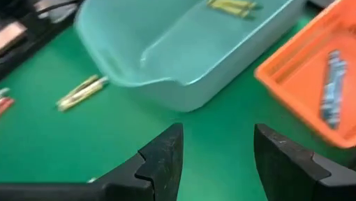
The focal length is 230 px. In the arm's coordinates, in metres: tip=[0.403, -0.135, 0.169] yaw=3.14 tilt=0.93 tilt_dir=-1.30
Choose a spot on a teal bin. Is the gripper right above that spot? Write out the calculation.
Teal bin: pixel (189, 36)
Spot straight below the gripper: (264, 186)
Gap right in the image: about -0.085 m
Gap up in the image: about 0.229 m
Image right, in the arm's axes = (cos(yaw), sin(yaw)) = (cos(3.14), sin(3.14)) = (-1.000, 0.002)
Image up, in the arm's axes = (-sin(yaw), cos(yaw)) = (-0.002, -1.000)
Move = gap right * image right + gap up * image up = -0.085 * (-1.000, 0.002) + 0.229 * (-0.002, -1.000) = (0.085, -0.229) m
New position = tip + move = (0.403, -0.135) + (0.085, -0.229) = (0.488, -0.364) m
Length of the move = sqrt(0.085^2 + (-0.229)^2) = 0.244 m
Lined up (within 0.02 m)? 0.244 >= 0.02, so no
